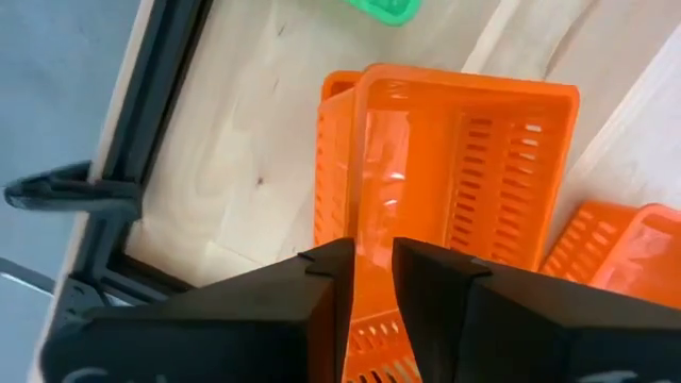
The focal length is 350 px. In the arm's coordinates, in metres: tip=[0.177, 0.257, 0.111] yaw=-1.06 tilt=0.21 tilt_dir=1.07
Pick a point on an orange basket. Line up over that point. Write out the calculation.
Orange basket: pixel (615, 254)
Going straight down, the gripper lands at: (378, 206)
Error right in the picture ≈ 0.132 m
Error up in the picture ≈ -0.030 m
Picture right, in the arm's axes = (cos(yaw), sin(yaw)) = (cos(-1.06), sin(-1.06)) = (0.489, -0.872)
Picture up, in the arm's axes = (-sin(yaw), cos(yaw)) = (0.872, 0.489)
Move = error right · picture right + error up · picture up = 0.132 · (0.489, -0.872) + (-0.030) · (0.872, 0.489) = (0.038, -0.130) m
New position = tip + move = (0.177, 0.257) + (0.038, -0.130) = (0.215, 0.127) m
Length of the move = √(0.038² + (-0.130)²) = 0.135 m
Lined up before moving (within 0.02 m)? 0.135 ≥ 0.02, so no
